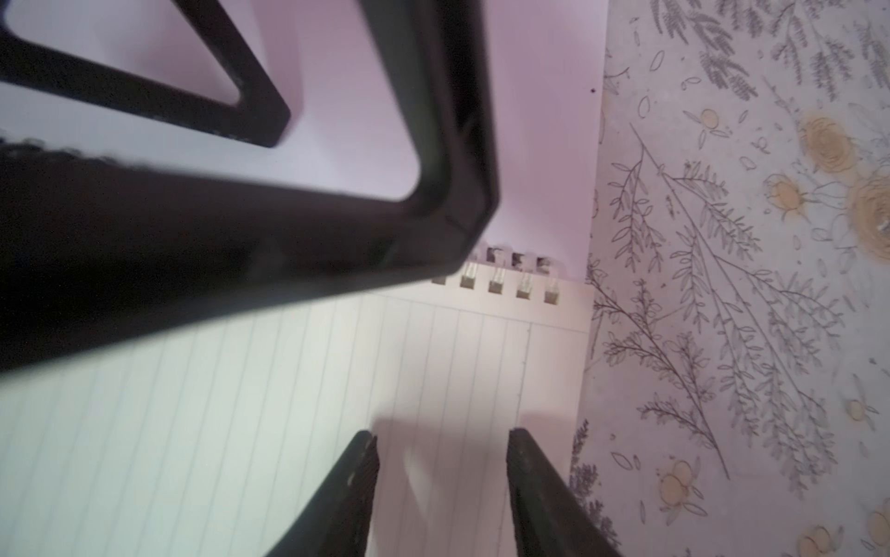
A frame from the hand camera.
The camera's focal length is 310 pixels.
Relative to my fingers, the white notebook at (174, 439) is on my left.
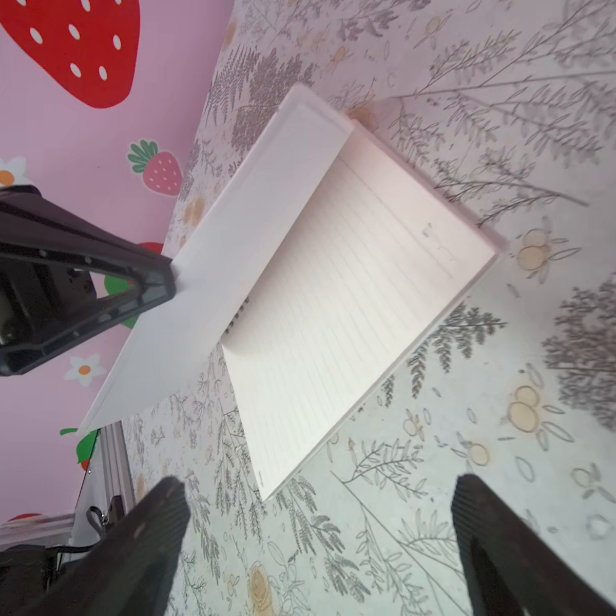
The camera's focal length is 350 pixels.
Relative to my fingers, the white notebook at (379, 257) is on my right.
